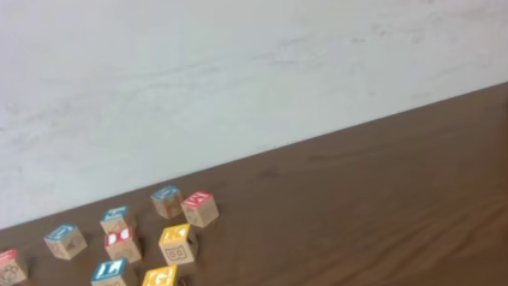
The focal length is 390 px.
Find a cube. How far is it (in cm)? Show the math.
Location: (177, 239)
Edges: (172, 226), (184, 262)
Span in the image = √((184 − 172)² + (262 − 226)²) = 38 px
Real span ≈ 4.1 cm
Depth = focal length × real span ÷ span in the image = 390 × 4.1 ÷ 38 = 42.1 cm
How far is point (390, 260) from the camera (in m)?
0.357
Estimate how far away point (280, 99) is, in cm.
59.8
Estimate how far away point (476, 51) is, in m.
0.637
